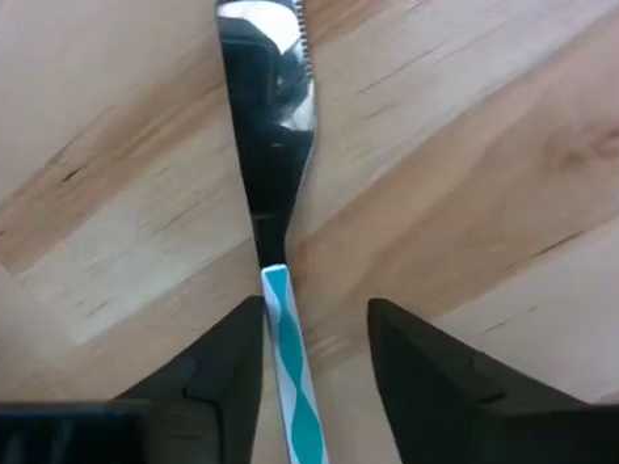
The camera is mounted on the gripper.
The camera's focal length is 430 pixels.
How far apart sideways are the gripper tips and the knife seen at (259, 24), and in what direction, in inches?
left 0.6
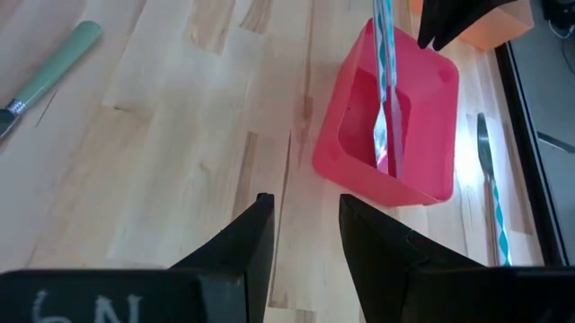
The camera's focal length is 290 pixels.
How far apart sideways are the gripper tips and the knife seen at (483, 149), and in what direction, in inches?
right 10.5
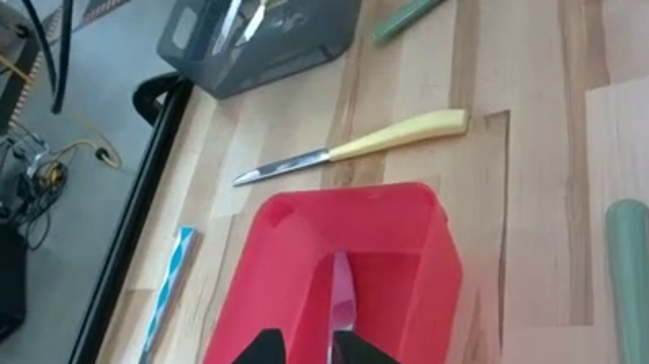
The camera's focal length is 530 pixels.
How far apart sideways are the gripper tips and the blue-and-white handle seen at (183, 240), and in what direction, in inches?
left 3.2
